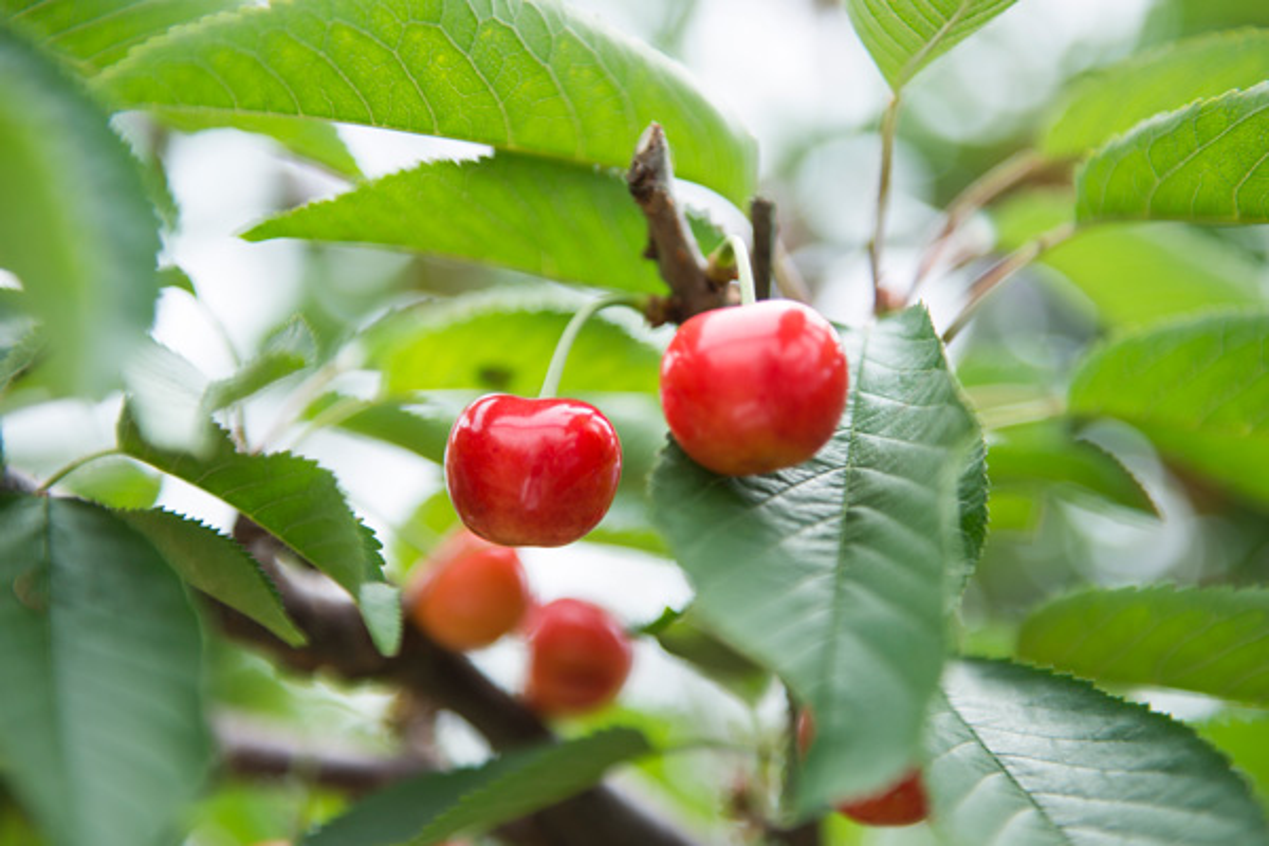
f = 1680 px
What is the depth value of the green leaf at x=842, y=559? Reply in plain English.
It's about 185 mm away.

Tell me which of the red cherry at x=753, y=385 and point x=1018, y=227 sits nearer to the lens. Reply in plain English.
The red cherry at x=753, y=385, it seems.

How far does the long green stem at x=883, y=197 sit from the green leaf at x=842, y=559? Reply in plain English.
About 103 mm, straight-line.

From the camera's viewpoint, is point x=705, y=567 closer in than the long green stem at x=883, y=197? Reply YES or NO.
YES

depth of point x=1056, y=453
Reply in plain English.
Close to 280 mm.

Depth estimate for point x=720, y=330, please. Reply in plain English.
The camera is 198 mm from point x=720, y=330.

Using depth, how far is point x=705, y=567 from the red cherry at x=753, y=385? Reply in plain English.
The distance is about 24 mm.

